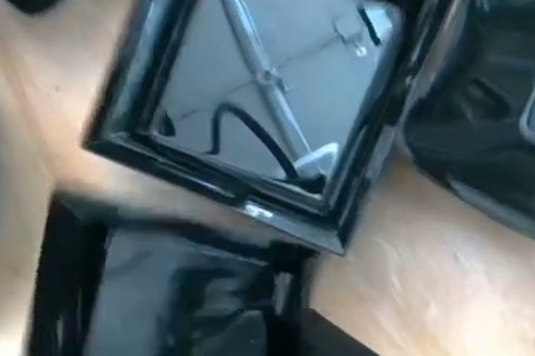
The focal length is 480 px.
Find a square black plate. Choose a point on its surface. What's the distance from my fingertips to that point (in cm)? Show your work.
Where the fingertips would meet: at (273, 326), depth ≈ 10.9 cm
Square black plate: at (270, 61), depth ≈ 10.7 cm
Forward = object depth - fingertip depth = 10.7 - 10.9 = -0.2 cm
Right of the fingertips ≈ -0.1 cm
Down from the fingertips ≈ -5.9 cm
Distance = sqrt(forward^2 + right^2 + down^2) = sqrt((-0.2)^2 + (-0.1)^2 + (-5.9)^2) = 5.9 cm
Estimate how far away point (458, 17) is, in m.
0.096
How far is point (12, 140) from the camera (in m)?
0.128
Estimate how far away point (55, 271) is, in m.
0.117
